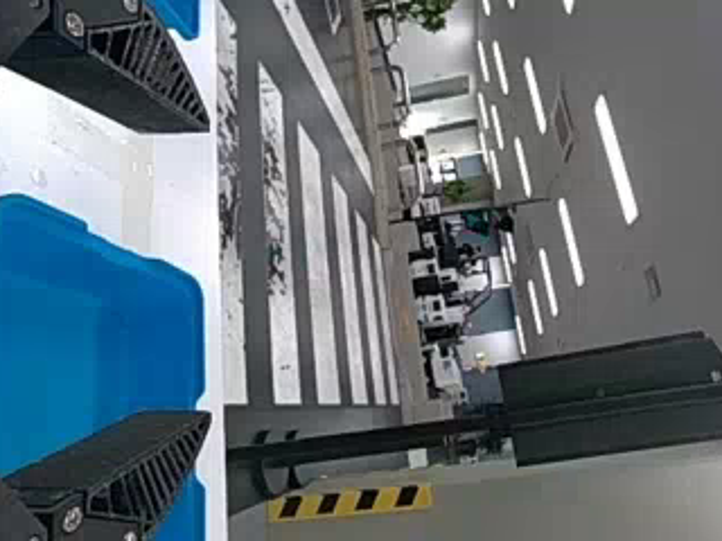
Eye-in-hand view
Out of the surface at x=328, y=240 and the surface at x=89, y=296, closest to the camera is the surface at x=89, y=296.
Out of the surface at x=296, y=400 and the surface at x=312, y=226, closest to the camera is the surface at x=296, y=400.
Out of the surface at x=3, y=341 and the surface at x=303, y=86, closest to the camera is the surface at x=3, y=341.
In the real scene, the surface at x=328, y=240 and the surface at x=303, y=86 are separated by 4.5 feet, point to point.
